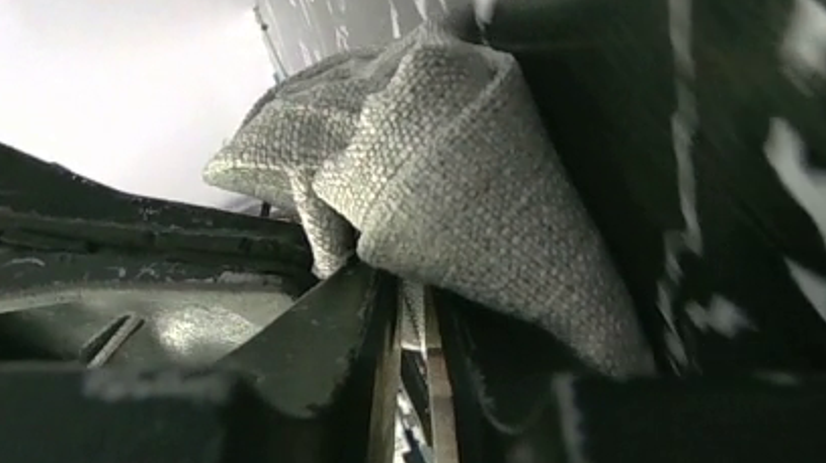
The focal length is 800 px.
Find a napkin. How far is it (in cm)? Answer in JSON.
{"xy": [452, 168], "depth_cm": 9.4}
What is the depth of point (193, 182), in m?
0.914
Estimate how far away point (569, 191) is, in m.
0.098
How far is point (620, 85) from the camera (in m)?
0.078
